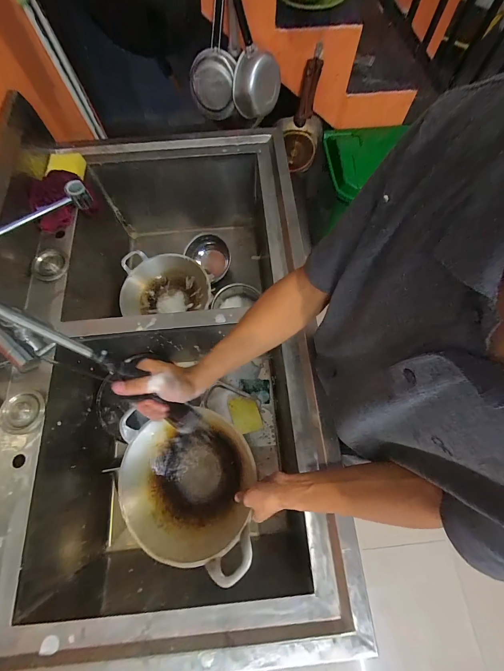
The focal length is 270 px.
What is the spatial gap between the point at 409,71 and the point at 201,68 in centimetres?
90.5

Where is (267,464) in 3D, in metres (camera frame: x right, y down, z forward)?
(0.044, 0.373, 0.792)

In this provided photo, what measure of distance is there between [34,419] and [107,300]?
15.86 inches

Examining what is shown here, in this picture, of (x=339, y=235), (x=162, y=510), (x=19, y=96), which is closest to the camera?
(x=339, y=235)

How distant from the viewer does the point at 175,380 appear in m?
0.366

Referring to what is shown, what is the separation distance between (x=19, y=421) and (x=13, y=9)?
1.023m

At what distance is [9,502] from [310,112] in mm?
1607

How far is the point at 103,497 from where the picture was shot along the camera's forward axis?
723 mm

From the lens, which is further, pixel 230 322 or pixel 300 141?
pixel 300 141

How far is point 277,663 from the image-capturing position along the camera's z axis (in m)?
0.423

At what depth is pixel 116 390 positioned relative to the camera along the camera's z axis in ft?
1.134

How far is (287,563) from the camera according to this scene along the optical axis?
2.128ft

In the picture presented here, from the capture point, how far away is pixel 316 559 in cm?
48.3

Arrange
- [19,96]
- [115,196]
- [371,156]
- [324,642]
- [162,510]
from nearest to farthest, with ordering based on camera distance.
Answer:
[324,642]
[162,510]
[19,96]
[115,196]
[371,156]

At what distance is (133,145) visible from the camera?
807 millimetres

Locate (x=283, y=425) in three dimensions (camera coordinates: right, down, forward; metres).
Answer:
(0.096, 0.272, 0.831)

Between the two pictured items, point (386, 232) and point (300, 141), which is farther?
point (300, 141)

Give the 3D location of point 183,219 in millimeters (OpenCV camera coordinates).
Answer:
(-267, -449, 1061)

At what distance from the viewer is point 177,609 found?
45.9 centimetres

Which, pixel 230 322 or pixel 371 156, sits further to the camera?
pixel 371 156

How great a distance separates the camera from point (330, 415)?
449 mm

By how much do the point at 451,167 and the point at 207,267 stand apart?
893mm

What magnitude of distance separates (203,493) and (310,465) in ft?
0.810
